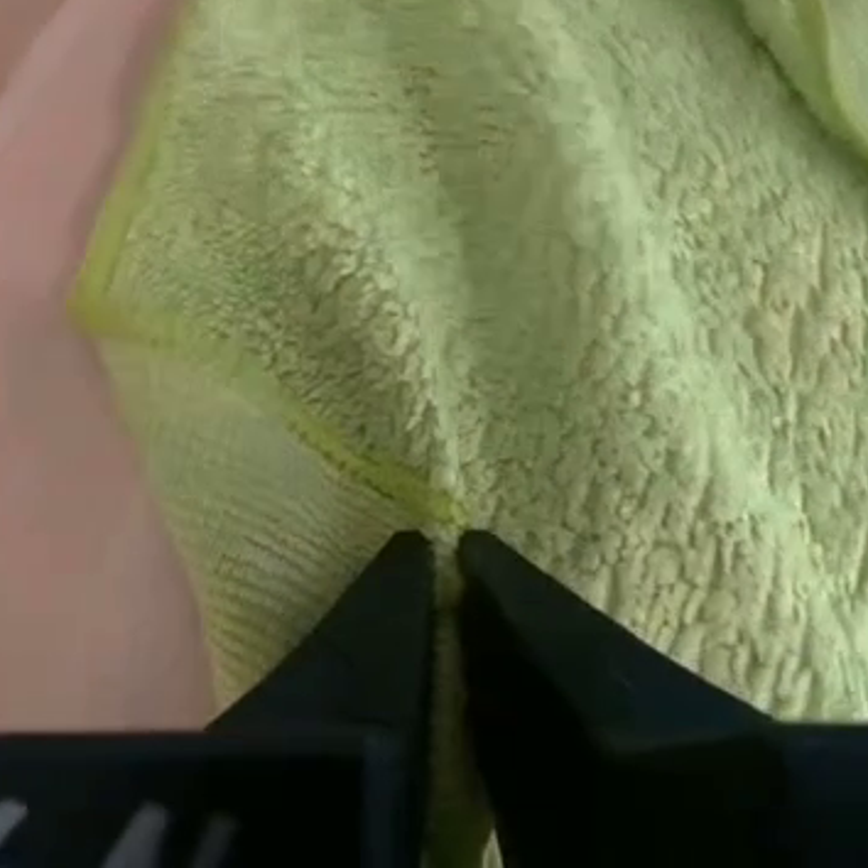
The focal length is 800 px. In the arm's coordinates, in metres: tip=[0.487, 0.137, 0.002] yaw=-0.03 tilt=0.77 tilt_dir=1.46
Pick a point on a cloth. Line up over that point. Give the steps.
Cloth: at (420, 516)
Where the gripper would land: (440, 565)
Error right in the image ~ -0.003 m
Error up in the image ~ 0.006 m
Image right, in the arm's axes = (cos(yaw), sin(yaw)) = (cos(-0.03), sin(-0.03)) = (1.000, -0.030)
Image up, in the arm's axes = (-sin(yaw), cos(yaw)) = (0.030, 1.000)
Move = error right * image right + error up * image up = -0.003 * (1.000, -0.030) + 0.006 * (0.030, 1.000) = (-0.003, 0.006) m
Goal = tip + move = (0.487, 0.137) + (-0.003, 0.006) = (0.484, 0.143) m
Distance to move = sqrt((-0.003)**2 + 0.006**2) = 0.007 m
Already lined up (within 0.02 m)? 0.007 < 0.02, so yes
